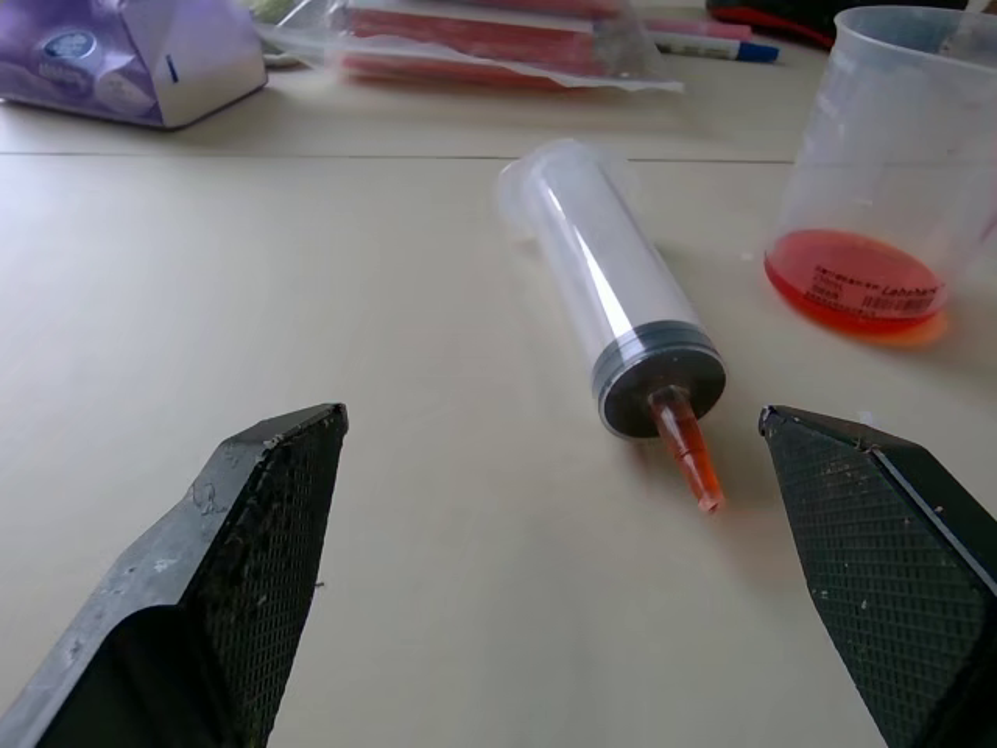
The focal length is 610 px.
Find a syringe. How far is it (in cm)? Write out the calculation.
Pixel: (659, 377)
Endpoints: (584, 350), (686, 299)
Apparent size = sqrt((686 - 584)**2 + (350 - 299)**2) = 114 px
True size ~ 3.4 cm
Depth = focal length * true size / apparent size = 610 * 3.4 / 114 = 18.2 cm
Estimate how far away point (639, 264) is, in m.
0.19
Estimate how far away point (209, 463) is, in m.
0.07
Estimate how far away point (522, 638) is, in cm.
12.5
